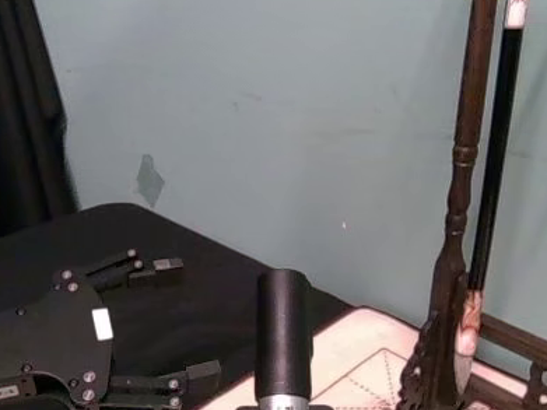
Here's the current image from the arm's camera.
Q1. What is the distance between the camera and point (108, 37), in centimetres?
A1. 67.0

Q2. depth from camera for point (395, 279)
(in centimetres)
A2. 48.7

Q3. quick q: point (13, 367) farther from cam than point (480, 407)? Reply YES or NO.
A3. NO.

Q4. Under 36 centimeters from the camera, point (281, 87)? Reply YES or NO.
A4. NO.

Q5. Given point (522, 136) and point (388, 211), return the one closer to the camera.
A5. point (522, 136)

